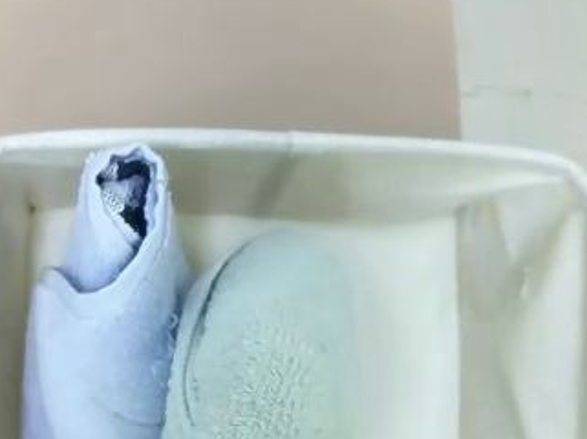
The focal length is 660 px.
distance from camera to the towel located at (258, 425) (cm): 12.5
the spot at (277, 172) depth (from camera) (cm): 29.3
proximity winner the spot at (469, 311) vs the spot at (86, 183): spot at (86, 183)
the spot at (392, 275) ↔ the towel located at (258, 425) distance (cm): 27.5
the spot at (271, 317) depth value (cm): 16.2
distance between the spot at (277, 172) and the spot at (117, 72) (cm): 15.2
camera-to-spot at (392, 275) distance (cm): 39.3
